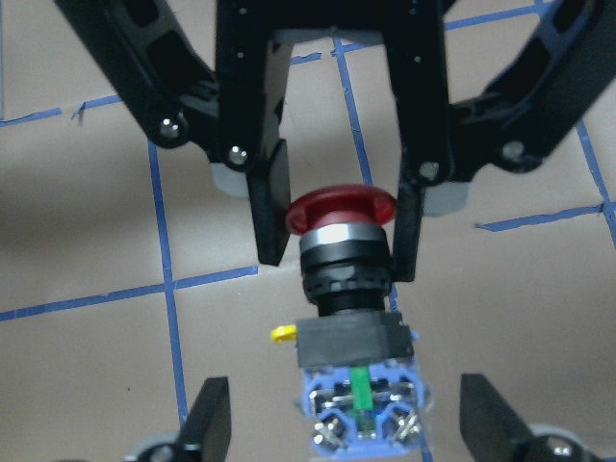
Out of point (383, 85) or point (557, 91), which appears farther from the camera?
point (383, 85)

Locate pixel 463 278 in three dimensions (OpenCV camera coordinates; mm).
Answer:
(160, 50, 468)

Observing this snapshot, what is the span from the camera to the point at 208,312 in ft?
1.593

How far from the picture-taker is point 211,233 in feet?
1.649

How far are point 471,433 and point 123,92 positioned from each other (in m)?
0.141

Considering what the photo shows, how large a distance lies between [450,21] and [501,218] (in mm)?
241

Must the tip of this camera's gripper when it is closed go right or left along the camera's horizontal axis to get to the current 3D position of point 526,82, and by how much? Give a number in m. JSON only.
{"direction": "right", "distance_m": 0.043}

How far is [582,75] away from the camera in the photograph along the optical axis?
10.0cm

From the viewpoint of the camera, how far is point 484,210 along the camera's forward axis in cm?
47.9

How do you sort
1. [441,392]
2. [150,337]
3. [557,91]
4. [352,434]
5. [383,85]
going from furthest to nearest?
1. [383,85]
2. [150,337]
3. [441,392]
4. [352,434]
5. [557,91]

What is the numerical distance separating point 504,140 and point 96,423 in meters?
0.506

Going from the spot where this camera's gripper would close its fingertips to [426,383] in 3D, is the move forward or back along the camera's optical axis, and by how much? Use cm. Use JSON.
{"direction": "forward", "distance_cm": 29.1}

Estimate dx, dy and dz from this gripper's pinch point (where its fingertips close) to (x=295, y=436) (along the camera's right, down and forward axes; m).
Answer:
(-0.027, 0.150, 0.292)

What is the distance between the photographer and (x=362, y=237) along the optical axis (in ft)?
0.504

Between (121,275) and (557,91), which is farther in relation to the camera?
(121,275)

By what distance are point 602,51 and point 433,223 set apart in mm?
393

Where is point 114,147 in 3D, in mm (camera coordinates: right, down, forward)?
(-234, -100, 535)

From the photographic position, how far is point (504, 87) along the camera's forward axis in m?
0.121

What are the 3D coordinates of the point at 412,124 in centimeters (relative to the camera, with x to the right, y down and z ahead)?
(2.4, -2.5, 10.6)

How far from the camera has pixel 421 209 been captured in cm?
12.8

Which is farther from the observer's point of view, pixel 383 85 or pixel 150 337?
pixel 383 85

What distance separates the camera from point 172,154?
20.70 inches

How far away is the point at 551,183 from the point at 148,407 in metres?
0.490

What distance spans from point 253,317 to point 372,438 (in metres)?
0.348

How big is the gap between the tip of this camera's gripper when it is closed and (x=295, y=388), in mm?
320

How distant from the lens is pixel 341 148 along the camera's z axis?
0.508m

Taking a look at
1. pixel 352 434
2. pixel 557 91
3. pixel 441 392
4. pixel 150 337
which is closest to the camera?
pixel 557 91
